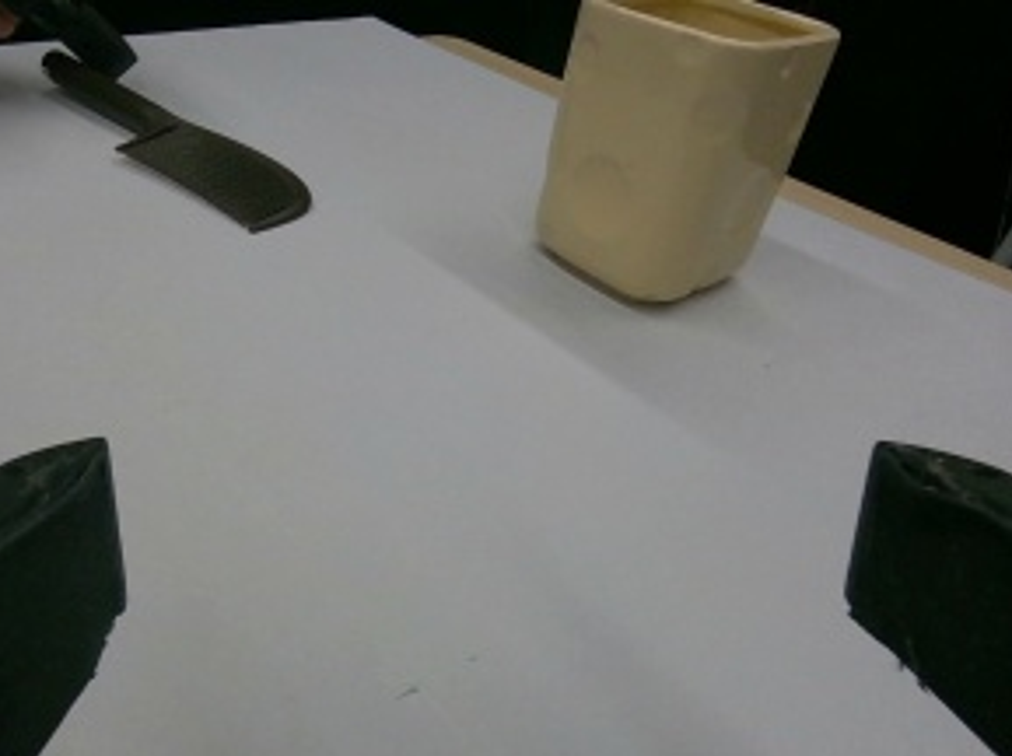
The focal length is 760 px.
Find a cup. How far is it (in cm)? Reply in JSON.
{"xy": [695, 75], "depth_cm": 26.6}
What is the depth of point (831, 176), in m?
1.64
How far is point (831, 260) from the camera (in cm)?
38.5
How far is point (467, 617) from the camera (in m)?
0.20
